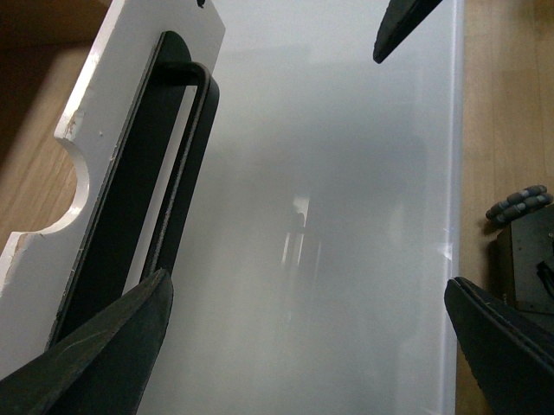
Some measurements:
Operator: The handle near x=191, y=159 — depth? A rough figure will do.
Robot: approximately 166 millimeters
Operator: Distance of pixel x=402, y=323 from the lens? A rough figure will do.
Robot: approximately 258 millimeters
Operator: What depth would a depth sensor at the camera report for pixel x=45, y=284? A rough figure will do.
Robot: approximately 136 millimeters
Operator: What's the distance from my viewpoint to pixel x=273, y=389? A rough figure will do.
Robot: approximately 271 millimeters
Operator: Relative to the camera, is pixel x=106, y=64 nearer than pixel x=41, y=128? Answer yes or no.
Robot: yes
